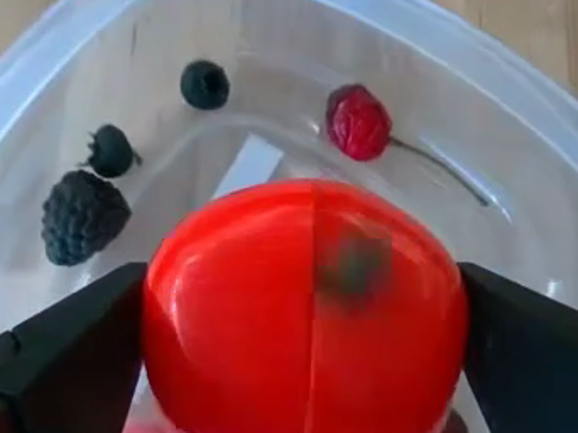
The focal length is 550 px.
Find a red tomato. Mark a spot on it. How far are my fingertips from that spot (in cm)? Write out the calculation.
Where the fingertips would meet: at (312, 292), depth ≈ 11.0 cm
Red tomato: at (305, 330), depth ≈ 8.2 cm
Ahead = object depth − fingertip depth = 8.2 − 11.0 = -2.8 cm
Right of the fingertips ≈ -0.4 cm
Down from the fingertips ≈ 0.1 cm
Distance = √(ahead² + right² + down²) = √((-2.8)² + (-0.4)² + 0.1²) = 2.8 cm
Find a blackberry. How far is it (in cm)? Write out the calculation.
Pixel: (76, 213)
Edge pixels: (46, 249), (110, 185)
Size in pixels = √((110 − 46)² + (249 − 185)²) = 91 px
True size ≈ 2.6 cm
Depth = focal length × true size ÷ size in pixels = 550 × 2.6 ÷ 91 = 15.7 cm
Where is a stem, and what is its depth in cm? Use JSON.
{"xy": [441, 164], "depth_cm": 17.6}
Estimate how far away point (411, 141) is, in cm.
17.7
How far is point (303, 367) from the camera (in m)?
0.081
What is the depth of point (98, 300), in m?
0.086
